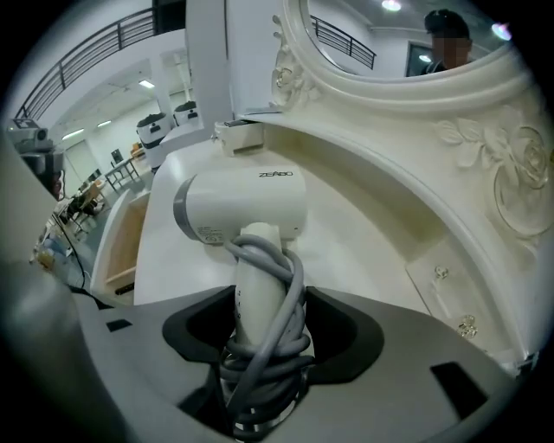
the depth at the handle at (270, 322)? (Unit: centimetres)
The camera is separated from the handle at (270, 322) by 6.6 centimetres.
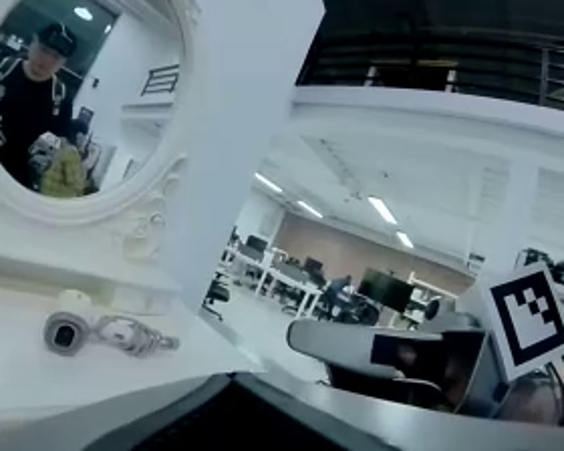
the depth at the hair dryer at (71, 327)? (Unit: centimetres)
The camera is separated from the hair dryer at (71, 327) by 37.8 centimetres.
